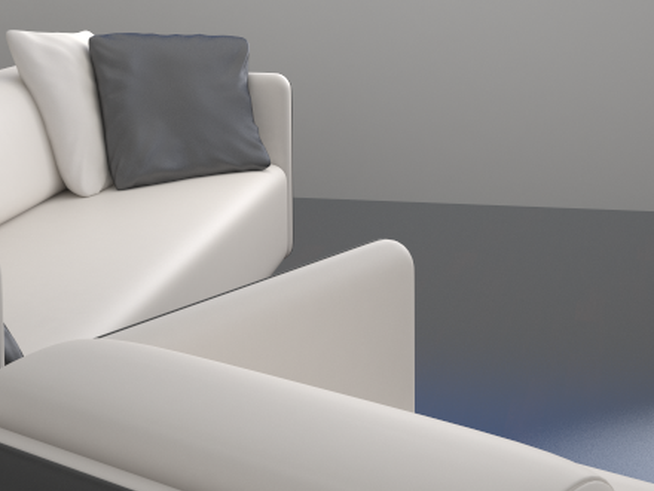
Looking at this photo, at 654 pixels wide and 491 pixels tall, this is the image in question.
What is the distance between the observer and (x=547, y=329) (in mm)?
3766

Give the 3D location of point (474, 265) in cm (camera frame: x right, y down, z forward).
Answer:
(49, 6, 443)

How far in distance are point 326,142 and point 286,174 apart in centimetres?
121

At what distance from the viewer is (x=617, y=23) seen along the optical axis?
16.5 ft

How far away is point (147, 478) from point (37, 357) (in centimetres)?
23

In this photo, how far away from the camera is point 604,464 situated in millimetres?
2885

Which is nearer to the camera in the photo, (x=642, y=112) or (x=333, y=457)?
(x=333, y=457)

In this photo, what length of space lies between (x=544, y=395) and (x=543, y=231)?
1670 millimetres

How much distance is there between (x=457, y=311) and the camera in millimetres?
3936

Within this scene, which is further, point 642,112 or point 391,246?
point 642,112

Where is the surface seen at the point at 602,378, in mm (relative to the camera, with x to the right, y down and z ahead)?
(692, 326, 3384)

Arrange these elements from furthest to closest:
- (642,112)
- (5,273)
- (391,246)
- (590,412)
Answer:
(642,112)
(590,412)
(5,273)
(391,246)

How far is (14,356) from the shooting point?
223 centimetres

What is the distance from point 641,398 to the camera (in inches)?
128

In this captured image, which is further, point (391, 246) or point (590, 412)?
point (590, 412)

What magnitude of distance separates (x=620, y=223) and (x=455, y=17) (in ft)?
3.37

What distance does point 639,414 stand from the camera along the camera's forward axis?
315 centimetres

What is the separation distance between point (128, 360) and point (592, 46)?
3.99 m

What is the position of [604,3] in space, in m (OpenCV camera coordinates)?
(1.08, -0.93, 5.02)

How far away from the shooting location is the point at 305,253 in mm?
4601

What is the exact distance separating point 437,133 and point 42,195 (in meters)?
2.06

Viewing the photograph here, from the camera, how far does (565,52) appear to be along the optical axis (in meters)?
5.09

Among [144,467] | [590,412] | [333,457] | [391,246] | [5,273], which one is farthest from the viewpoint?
[590,412]
